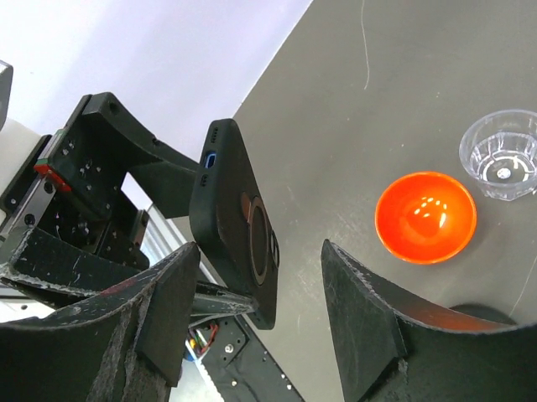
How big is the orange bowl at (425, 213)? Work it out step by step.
True size ≈ 11.0 cm
Edges: (425, 172), (425, 263)
Apparent size = 263 − 172 = 91 px
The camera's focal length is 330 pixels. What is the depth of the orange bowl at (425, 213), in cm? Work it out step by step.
Distance = focal length × true size ÷ apparent size = 330 × 11.0 ÷ 91 = 39.9 cm
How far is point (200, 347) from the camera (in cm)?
58.7
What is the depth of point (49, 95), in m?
0.53
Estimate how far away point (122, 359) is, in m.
0.07
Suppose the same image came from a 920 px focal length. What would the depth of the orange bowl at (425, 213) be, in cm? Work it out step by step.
Distance = focal length × true size ÷ apparent size = 920 × 11.0 ÷ 91 = 111.2 cm
